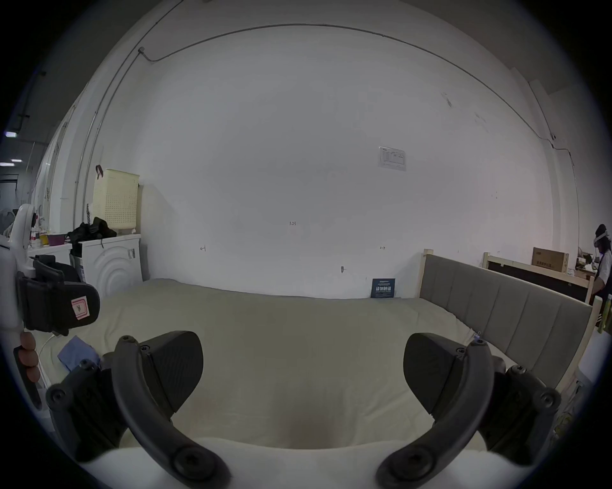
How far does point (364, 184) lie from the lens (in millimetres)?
1132

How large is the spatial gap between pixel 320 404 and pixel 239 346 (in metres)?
0.361

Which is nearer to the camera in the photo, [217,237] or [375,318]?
[375,318]

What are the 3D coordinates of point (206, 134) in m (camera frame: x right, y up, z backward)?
(-0.766, 0.846, -1.081)

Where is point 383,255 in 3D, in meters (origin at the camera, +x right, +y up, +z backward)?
(0.532, -0.075, -1.179)

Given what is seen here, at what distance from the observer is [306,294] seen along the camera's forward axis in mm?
1199

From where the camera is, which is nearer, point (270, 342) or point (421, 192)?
point (270, 342)

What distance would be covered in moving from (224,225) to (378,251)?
41.89 inches

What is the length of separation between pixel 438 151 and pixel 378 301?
1290 mm

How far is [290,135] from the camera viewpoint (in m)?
1.094

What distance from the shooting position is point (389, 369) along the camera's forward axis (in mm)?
465

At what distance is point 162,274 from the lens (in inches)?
46.97

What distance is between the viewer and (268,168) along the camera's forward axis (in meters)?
1.119

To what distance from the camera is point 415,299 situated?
1045 millimetres

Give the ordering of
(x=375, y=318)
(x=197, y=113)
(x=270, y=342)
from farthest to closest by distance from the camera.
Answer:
(x=197, y=113), (x=375, y=318), (x=270, y=342)

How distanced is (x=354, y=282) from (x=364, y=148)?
941mm

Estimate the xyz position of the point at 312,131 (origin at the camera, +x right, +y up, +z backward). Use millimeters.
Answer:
(42, 785, -1091)

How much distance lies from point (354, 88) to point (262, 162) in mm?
961

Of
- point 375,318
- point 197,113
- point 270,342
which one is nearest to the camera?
point 270,342

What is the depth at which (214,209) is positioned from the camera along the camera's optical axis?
1.146m

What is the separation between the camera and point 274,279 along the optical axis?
1.189 metres

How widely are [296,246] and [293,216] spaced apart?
19.6 cm
